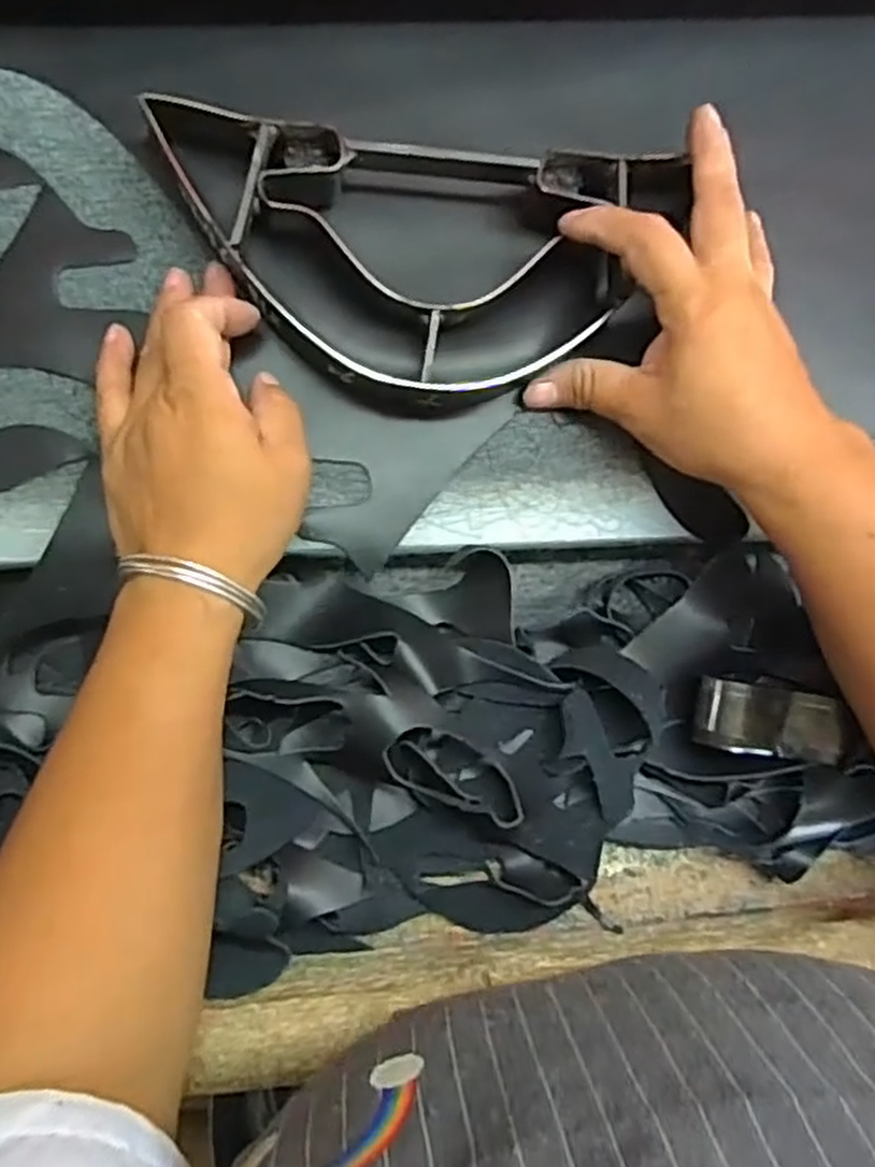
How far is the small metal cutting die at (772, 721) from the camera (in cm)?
38.9
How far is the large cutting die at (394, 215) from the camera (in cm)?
37.3
